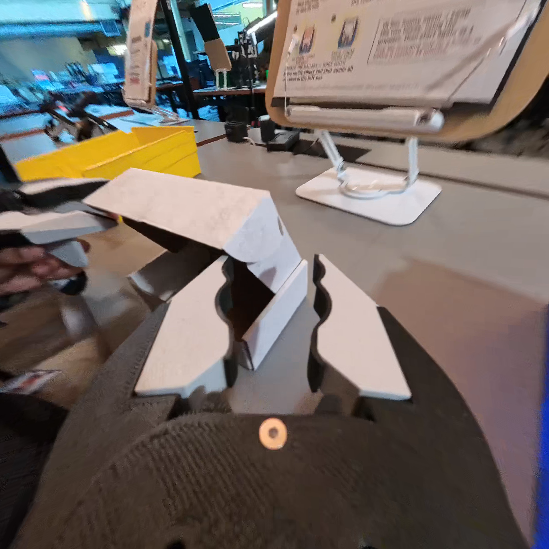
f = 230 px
So how far is pixel (250, 38) from pixel (397, 114)? Measure in millimetres.

Straight-line distance, pixel (250, 38) to pixel (397, 114): 2283 mm.

Please determine how far apart pixel (74, 279) and pixel (455, 310) are. Measure in millimetres.

Pixel (455, 310) lies at a distance from pixel (74, 279) of about 431 mm.

How far is pixel (74, 279) from me, looking through this camera? Measure in millimetres.

The camera sees pixel (74, 279) at a depth of 279 mm.

Estimate depth: pixel (397, 114). Measure in millimetres.

Relative to the camera, pixel (397, 114) sits at a depth of 258 mm.

I'd like the distance from the camera to pixel (250, 38). Measure in millimetres.

Pixel (250, 38) has a depth from the camera of 1794 mm.

In terms of depth, which comes first from the camera: pixel (204, 139) or pixel (121, 300)?

Of pixel (204, 139) and pixel (121, 300), the lower depth value goes to pixel (121, 300).

So how far away from us is pixel (455, 310) in this picture? Measure in millimetres.

In camera coordinates, pixel (455, 310) has a depth of 236 mm.

